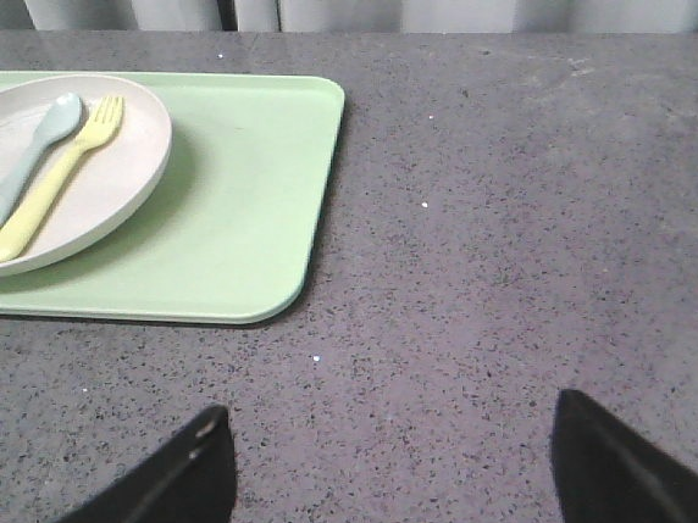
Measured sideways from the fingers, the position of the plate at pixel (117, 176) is 20 centimetres to the left.
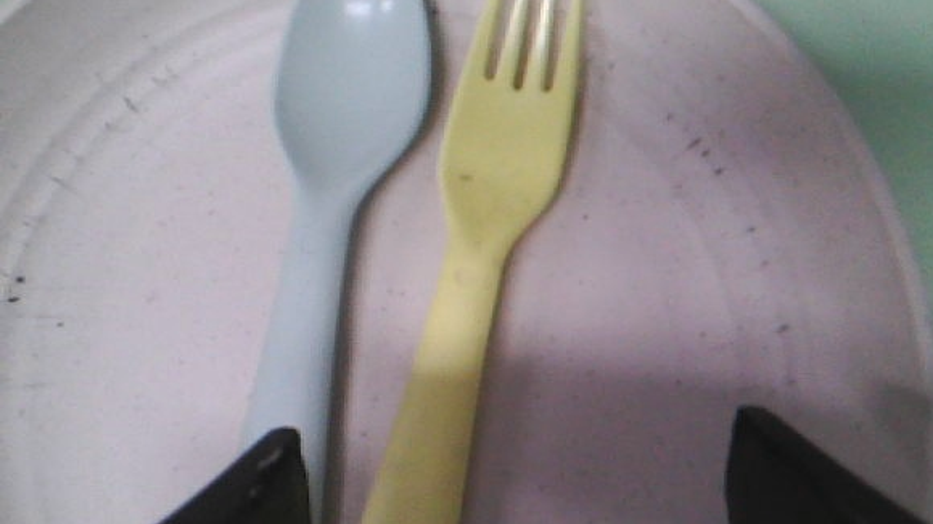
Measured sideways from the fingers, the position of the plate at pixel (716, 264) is 4 centimetres to the right.
